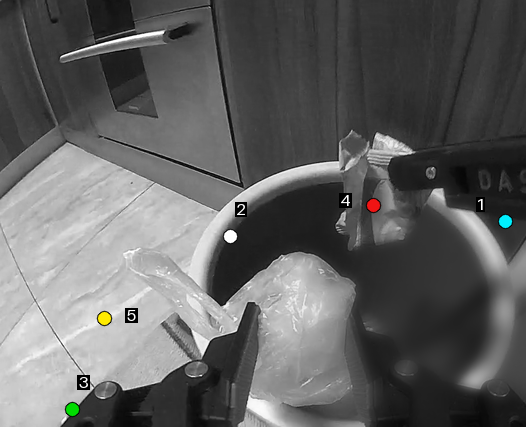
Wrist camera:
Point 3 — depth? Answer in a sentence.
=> In this image, the depth of point 3 is roughly 37.4 centimetres.
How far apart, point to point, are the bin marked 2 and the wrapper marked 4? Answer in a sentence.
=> The distance from the bin marked 2 to the wrapper marked 4 is 13.4 centimetres.
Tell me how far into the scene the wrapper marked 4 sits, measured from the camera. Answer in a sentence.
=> From the lens, the wrapper marked 4 is about 17.3 centimetres away.
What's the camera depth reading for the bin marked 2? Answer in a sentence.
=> The camera is separated from the bin marked 2 by 26.5 centimetres.
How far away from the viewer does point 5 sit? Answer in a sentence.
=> From the viewpoint of this photo, point 5 is 50.7 centimetres away.
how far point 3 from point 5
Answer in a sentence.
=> The estimated distance from point 5 to point 3 is 19.1 centimetres.
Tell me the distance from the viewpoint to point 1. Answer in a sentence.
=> Measured from the camera, point 1 is 26.7 centimetres away.
